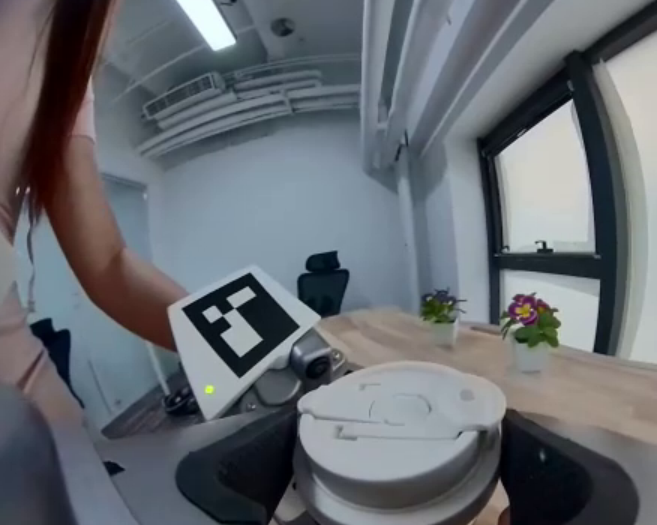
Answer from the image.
At which pixel can you see the white lid, and how far away, in meters? [401, 423], 0.07 meters
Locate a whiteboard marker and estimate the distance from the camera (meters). I don't see the whiteboard marker anywhere in the frame.
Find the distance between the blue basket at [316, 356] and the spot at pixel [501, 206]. No blue basket in view, so I can't say.
